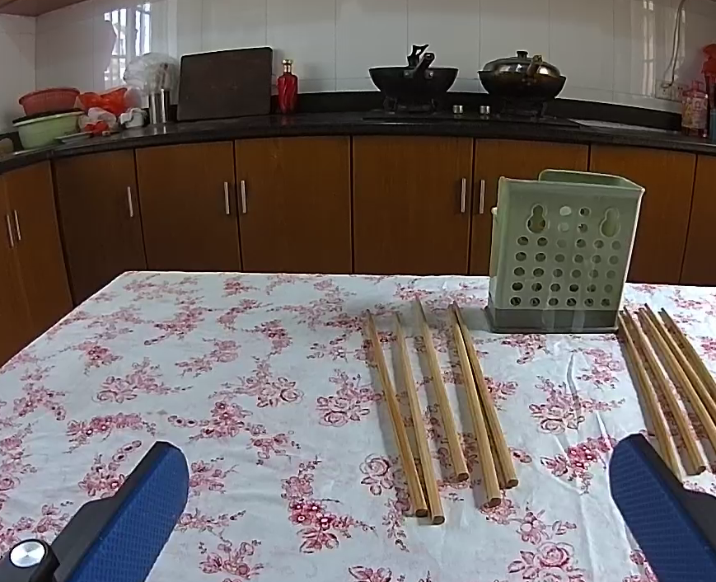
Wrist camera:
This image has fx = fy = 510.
the depth at the green perforated utensil holder at pixel <562, 255>?
[a] 1.4 ft
[b] 0.8 ft
Answer: [a]
the depth at the spot at pixel <281, 191>?
[a] 8.1 ft
[b] 5.2 ft
Answer: [b]
the depth at the table at pixel <236, 389>?
[a] 1.2 ft
[b] 0.7 ft
Answer: [a]
the depth at the spot at pixel <346, 153>?
[a] 2.3 ft
[b] 7.3 ft
[c] 5.0 ft
[d] 3.4 ft
Answer: [c]
the depth at the spot at pixel <306, 44>?
[a] 10.0 ft
[b] 6.3 ft
Answer: [b]
